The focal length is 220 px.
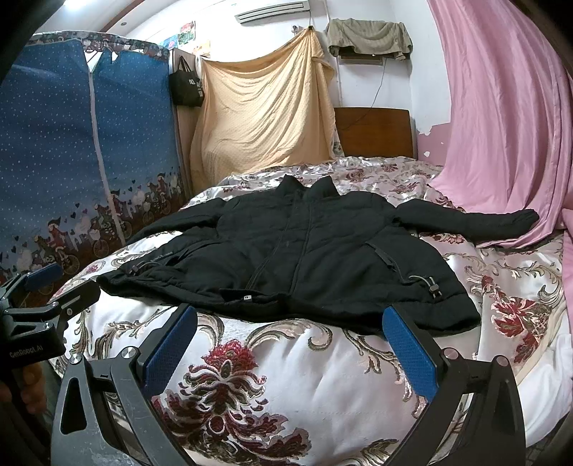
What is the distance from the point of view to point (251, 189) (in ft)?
2.93

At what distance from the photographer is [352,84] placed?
1.60 metres

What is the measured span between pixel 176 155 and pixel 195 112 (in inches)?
18.85

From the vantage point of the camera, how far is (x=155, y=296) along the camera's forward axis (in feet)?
0.75

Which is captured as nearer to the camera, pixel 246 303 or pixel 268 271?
pixel 246 303

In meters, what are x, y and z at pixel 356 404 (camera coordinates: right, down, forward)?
(0.048, 0.112, 0.117)

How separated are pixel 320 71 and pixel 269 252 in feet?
6.33

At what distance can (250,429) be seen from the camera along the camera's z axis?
0.395 feet

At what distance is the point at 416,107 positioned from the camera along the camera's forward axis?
4.848 feet

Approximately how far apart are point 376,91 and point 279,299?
2156 millimetres

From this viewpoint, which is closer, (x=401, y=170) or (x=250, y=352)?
(x=250, y=352)

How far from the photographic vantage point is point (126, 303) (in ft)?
0.72

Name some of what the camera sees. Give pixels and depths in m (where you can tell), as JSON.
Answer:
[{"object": "bed", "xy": [322, 387], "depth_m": 0.133}, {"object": "pink curtain", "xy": [501, 125]}]

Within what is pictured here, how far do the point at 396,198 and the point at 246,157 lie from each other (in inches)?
43.83

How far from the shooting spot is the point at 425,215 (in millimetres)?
468

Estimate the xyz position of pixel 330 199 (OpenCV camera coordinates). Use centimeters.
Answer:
(13.5, -13.6, 68.0)

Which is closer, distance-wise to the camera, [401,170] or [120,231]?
[120,231]

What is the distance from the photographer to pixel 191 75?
1.25 m
